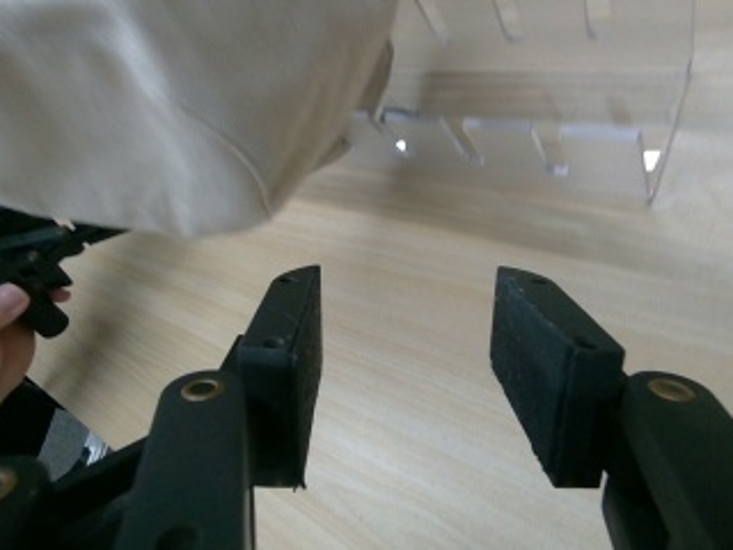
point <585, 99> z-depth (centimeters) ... 24.5
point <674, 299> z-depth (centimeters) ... 20.5
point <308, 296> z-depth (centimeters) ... 9.0
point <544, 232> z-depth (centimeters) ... 24.2
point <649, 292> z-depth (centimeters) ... 21.0
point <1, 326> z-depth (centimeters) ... 31.3
